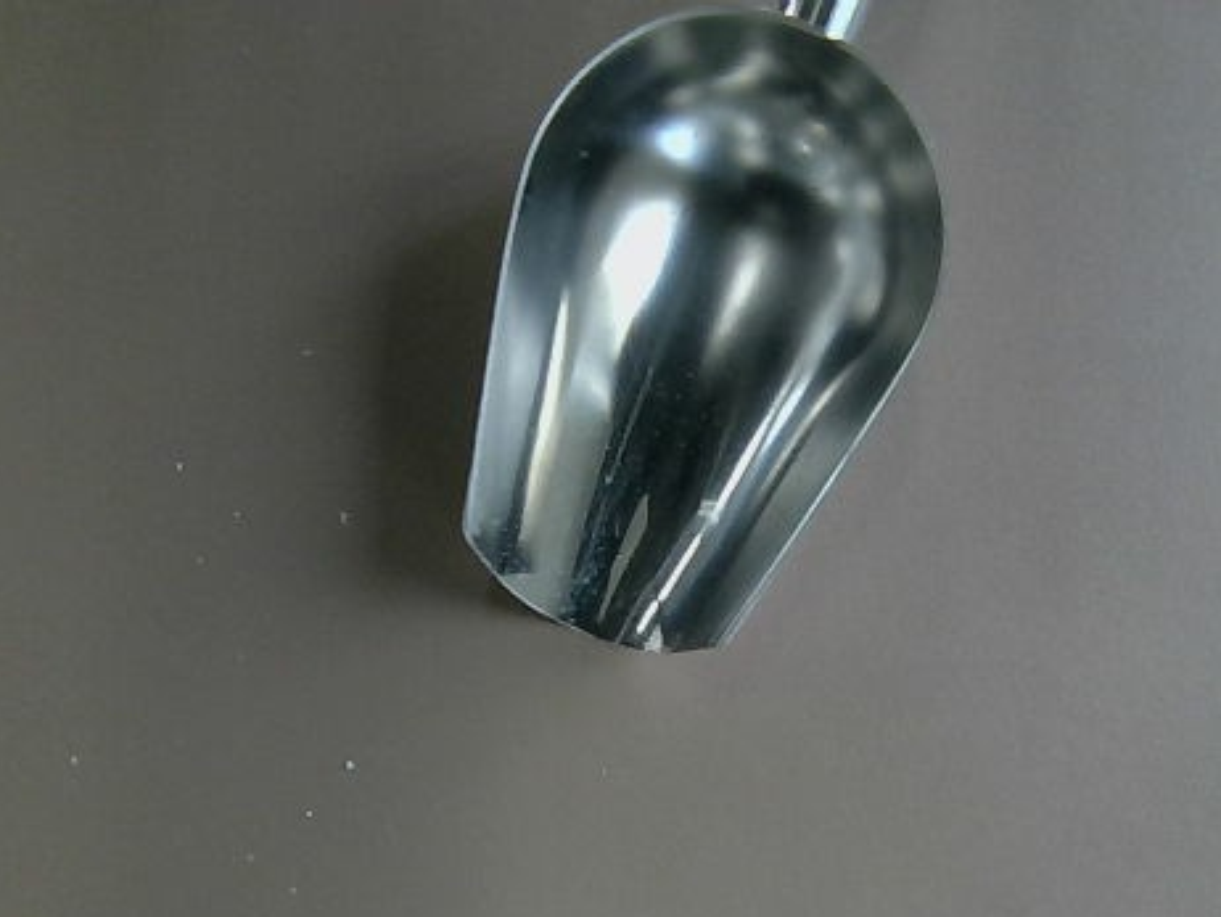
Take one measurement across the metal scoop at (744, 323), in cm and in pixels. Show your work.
Actual size ≈ 9.6 cm
Edge pixels: (500, 281), (909, 352)
Size in pixels = sqrt((909 - 500)^2 + (352 - 281)^2) = 415 px
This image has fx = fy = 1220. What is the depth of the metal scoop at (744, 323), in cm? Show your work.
Distance from the camera = focal length * actual size / size in pixels = 1220 * 9.6 / 415 = 28.2 cm
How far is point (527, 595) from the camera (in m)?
0.306
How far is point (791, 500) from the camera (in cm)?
29.5
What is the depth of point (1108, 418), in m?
0.322
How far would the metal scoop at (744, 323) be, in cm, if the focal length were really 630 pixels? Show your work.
Distance from the camera = focal length * actual size / size in pixels = 630 * 9.6 / 415 = 14.6 cm
